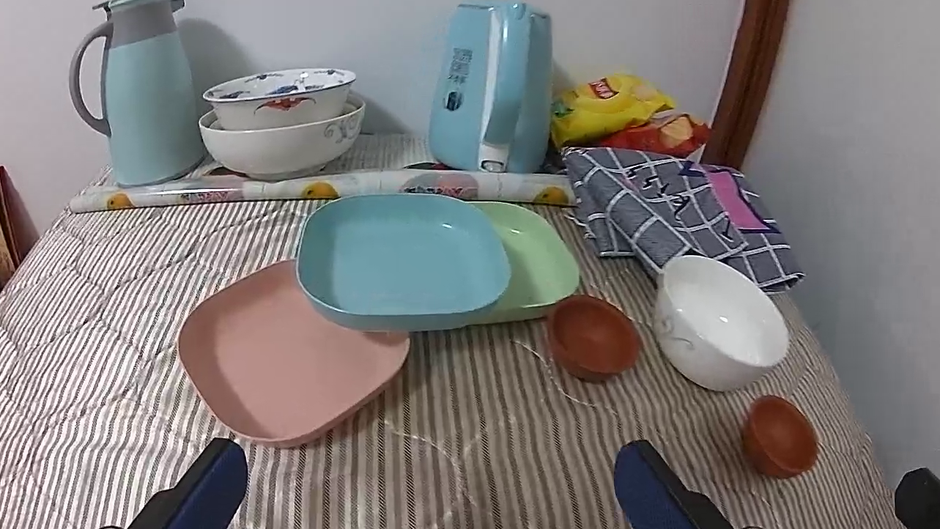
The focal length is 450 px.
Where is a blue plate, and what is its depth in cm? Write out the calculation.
Position in the image: (395, 261)
Endpoints: (297, 262), (508, 262)
Size in the image = 508 - 297 = 211 px
Physical size: about 14.4 cm
Distance = focal length * physical size / size in the image = 450 * 14.4 / 211 = 30.7 cm
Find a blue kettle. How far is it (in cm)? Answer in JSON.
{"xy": [146, 82], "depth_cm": 38.5}
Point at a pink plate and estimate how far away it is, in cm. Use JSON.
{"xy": [281, 374], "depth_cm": 29.0}
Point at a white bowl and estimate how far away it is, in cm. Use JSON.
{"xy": [721, 330], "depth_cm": 32.8}
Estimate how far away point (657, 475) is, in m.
0.090
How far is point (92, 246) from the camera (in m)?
0.377
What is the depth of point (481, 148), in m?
0.466
